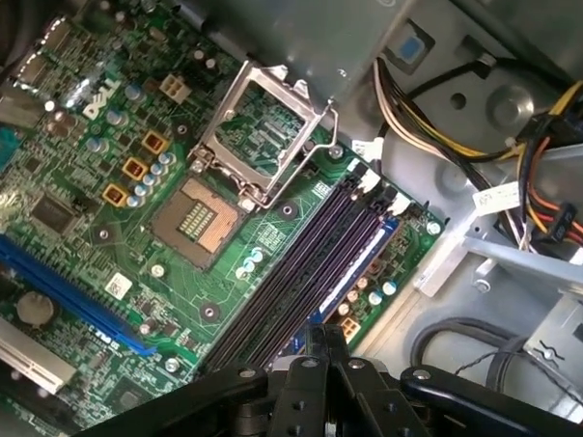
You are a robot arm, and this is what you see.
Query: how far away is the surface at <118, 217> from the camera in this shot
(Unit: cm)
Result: 21.8 centimetres from the camera.
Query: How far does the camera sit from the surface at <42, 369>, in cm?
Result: The surface at <42, 369> sits about 20.9 centimetres away.
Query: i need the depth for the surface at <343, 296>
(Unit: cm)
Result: Looks like 20.1 centimetres.
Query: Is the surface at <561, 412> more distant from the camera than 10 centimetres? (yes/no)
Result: yes
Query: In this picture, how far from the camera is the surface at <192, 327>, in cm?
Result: Estimated at 22.4 centimetres.
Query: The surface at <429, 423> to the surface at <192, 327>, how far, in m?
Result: My estimate is 0.156 metres.
